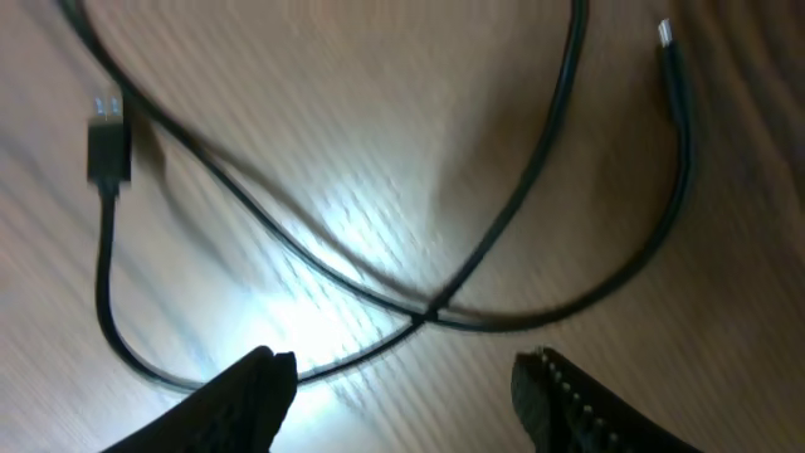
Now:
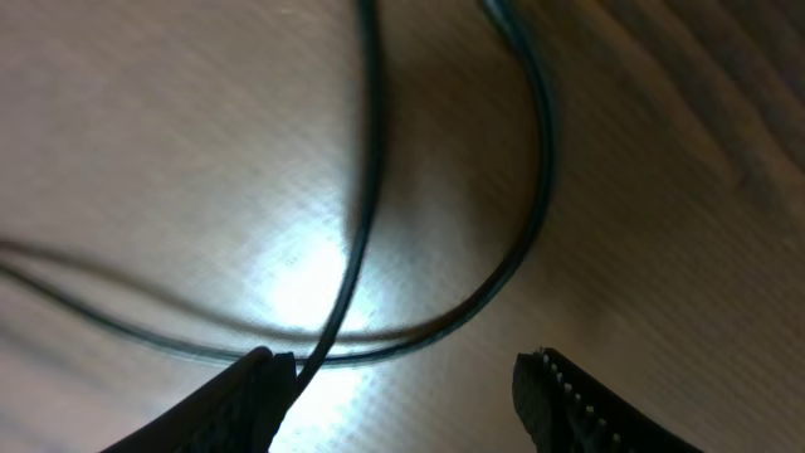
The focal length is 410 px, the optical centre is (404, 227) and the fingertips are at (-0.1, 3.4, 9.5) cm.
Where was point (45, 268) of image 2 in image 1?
[236, 174]
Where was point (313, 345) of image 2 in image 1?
[424, 304]
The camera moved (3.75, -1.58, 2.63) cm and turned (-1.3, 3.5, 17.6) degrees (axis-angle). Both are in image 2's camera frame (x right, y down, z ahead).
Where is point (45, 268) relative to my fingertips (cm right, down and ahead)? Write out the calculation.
Same point in image 1: (236, 174)
Lens distortion: small
With the camera's turn undone = (236, 174) rotated by (1.3, -3.5, -17.6) degrees = (196, 222)
Disparity in x = 196 - 45 = 151 px
Pixels from centre = 196 - 404 = -208 px
Depth = (focal length × move right - pixels from centre × move ahead) / disparity = (410 × 3.75 - (-208) × 2.63) / 151 = (1537.5 - (-547.04)) / 151 = 2084.54 / 151 = 13.8 cm
Right of the camera ≈ -12.3 cm
Down from the camera ≈ 1.4 cm
Offset = (right, down, depth) - fingertips = (-12.3, 1.4, 13.8) - (-0.1, 3.4, 9.5) = (-12.2, -2.0, 4.3) cm
Is that point where the fingertips would close? no
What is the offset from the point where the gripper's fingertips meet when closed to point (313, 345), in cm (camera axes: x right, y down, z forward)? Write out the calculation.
Same point in image 1: (424, 304)
Lens distortion: small
With the camera's turn undone = (424, 304) rotated by (1.3, -3.5, -17.6) degrees = (420, 289)
Disparity in x = 420 - 313 = 107 px
Pixels from centre = 420 - 404 = 16 px
Depth = (focal length × move right - pixels from centre × move ahead) / disparity = (410 × 3.75 - 16 × 2.63) / 107 = (1537.5 - 42.08) / 107 = 1495.42 / 107 = 14.0 cm
Right of the camera = (x - centre x) × depth / focal length = (313 - 404) × 14.0 / 410 = -3.1 cm
Down from the camera = (y - centre y) × depth / focal length = (345 - 227) × 14.0 / 410 = 4.0 cm
Offset = (right, down, depth) - fingertips = (-3.1, 4.0, 14.0) - (-0.1, 3.4, 9.5) = (-3.0, 0.6, 4.5) cm
Is that point where the fingertips would close? no
